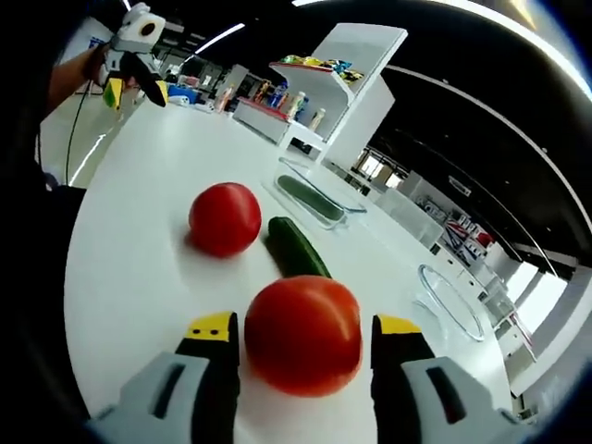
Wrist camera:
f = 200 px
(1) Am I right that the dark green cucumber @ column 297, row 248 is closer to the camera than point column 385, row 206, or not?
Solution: yep
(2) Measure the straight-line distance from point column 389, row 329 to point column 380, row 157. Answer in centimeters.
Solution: 591.1 cm
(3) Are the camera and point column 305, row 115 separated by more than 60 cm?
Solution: yep
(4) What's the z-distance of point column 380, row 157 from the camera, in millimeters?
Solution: 5239 mm
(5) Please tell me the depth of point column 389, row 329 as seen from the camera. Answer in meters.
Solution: 0.082 m
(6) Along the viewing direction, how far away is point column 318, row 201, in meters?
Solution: 0.366 m
